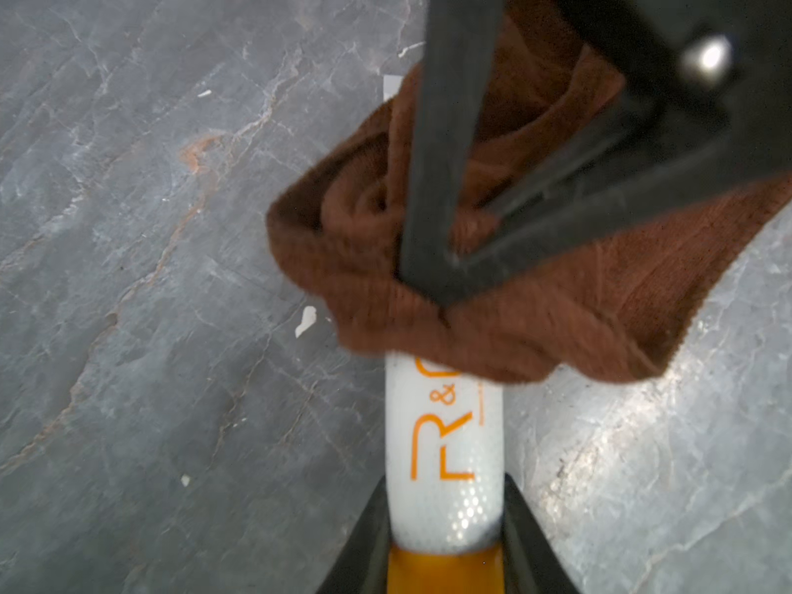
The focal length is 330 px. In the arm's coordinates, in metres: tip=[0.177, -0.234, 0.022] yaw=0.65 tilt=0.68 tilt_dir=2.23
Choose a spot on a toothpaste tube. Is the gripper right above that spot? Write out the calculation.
Toothpaste tube: at (444, 453)
Where the gripper would land: (444, 469)
Error right in the picture ≈ 0.000 m
Error up in the picture ≈ 0.014 m
Picture right, in the arm's axes = (cos(yaw), sin(yaw)) = (cos(0.65), sin(0.65)) = (0.796, 0.605)
Picture up, in the arm's axes = (-sin(yaw), cos(yaw)) = (-0.605, 0.796)
Move = error right * picture right + error up * picture up = 0.000 * (0.796, 0.605) + 0.014 * (-0.605, 0.796) = (-0.008, 0.011) m
Goal = tip + move = (0.177, -0.234) + (-0.008, 0.011) = (0.169, -0.223) m
Distance to move = sqrt((-0.008)^2 + 0.011^2) = 0.014 m
Lined up (within 0.02 m)? 0.014 < 0.02, so yes
